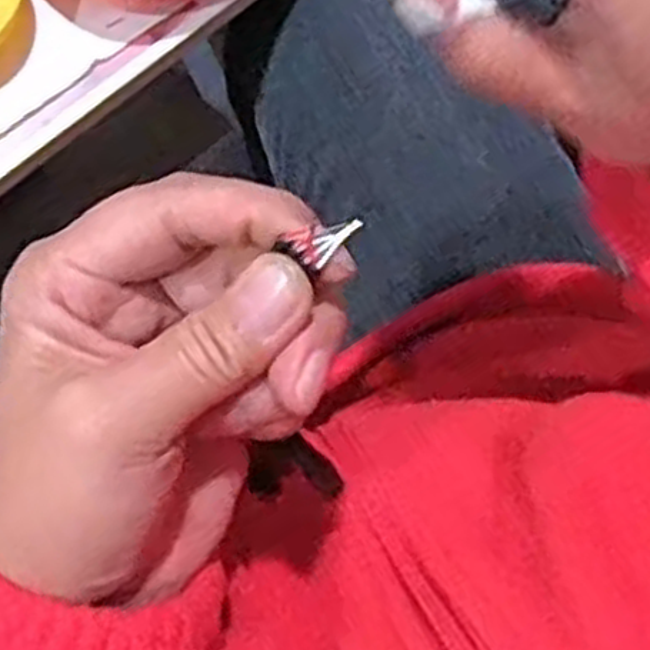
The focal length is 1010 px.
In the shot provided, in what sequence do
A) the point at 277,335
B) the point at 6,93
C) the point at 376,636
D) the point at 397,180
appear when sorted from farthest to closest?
the point at 397,180
the point at 6,93
the point at 376,636
the point at 277,335

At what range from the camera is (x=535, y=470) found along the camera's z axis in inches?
13.05

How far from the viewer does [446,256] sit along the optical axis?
0.50 meters

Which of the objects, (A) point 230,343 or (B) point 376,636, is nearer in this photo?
(A) point 230,343

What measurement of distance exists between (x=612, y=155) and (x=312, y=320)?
0.10m

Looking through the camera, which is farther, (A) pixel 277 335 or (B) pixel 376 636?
(B) pixel 376 636

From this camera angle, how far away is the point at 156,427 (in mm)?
223

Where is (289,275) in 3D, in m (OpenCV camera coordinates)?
(-0.008, -0.011, 0.221)

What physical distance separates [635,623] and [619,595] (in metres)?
0.01

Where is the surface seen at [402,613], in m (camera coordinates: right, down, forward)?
(0.021, 0.081, 0.294)

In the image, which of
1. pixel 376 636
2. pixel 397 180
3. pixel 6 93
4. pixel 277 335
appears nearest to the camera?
pixel 277 335

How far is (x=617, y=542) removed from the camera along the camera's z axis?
287mm

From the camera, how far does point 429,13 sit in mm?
250

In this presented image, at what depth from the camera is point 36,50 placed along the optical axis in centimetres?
44.2

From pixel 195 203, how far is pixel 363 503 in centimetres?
14.8

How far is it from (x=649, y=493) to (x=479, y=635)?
2.82 inches

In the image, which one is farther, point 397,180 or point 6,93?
point 397,180

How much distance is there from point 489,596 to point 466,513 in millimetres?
40

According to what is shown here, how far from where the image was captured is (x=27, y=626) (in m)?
0.23

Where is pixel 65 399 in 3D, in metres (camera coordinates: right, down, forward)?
(-0.057, 0.016, 0.220)

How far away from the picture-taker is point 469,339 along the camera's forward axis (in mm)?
461

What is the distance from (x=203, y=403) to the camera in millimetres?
226

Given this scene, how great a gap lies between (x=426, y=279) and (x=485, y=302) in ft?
0.15
